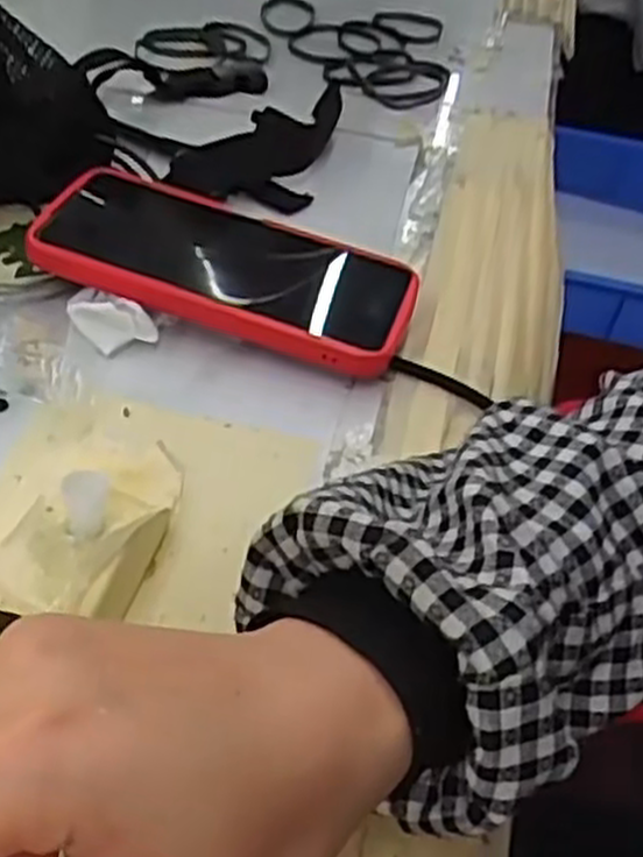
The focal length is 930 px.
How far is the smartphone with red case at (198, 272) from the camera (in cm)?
41.7
